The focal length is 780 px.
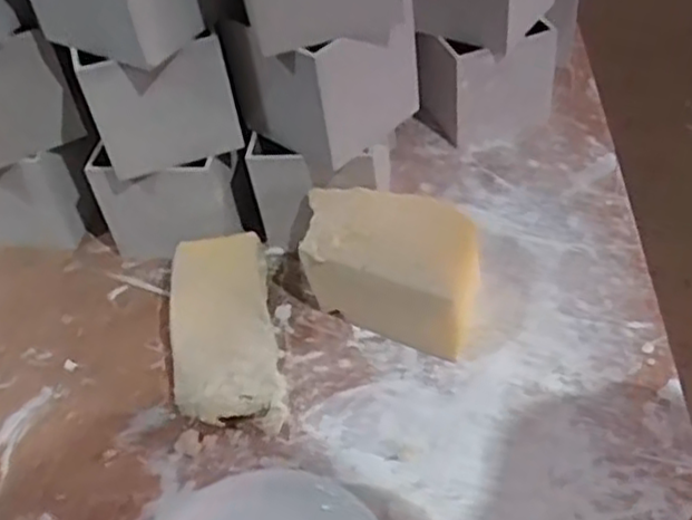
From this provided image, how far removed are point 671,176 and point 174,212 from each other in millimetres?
903

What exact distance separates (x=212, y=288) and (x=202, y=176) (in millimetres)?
101

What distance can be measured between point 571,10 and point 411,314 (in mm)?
451

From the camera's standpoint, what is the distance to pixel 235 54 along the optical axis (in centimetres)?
65.6

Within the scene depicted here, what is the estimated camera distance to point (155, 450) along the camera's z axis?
1.987ft

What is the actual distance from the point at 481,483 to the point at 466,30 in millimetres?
432

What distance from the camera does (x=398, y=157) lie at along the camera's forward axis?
2.754ft

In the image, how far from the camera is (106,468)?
0.600 m

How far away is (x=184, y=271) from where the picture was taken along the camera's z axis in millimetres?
678

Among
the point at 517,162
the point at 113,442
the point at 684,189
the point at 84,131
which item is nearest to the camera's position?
the point at 113,442

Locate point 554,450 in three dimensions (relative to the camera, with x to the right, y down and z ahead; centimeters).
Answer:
(15.3, 14.0, 56.6)

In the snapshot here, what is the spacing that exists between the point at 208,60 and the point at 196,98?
34 millimetres

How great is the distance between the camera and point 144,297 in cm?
72.5

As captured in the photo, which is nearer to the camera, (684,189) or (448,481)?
(448,481)

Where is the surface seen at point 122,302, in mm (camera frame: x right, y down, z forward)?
(-203, 39, 722)

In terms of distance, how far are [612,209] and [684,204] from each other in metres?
0.688

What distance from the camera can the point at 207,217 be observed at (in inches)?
28.54

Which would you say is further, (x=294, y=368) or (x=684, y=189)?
(x=684, y=189)

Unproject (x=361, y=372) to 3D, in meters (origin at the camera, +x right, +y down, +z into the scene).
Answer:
(0.013, 0.092, 0.638)

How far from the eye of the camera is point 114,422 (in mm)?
629

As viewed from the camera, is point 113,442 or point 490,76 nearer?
point 113,442

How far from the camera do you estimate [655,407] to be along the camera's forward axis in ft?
1.891

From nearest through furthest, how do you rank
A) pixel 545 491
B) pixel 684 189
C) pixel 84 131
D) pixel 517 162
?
pixel 545 491 < pixel 84 131 < pixel 517 162 < pixel 684 189
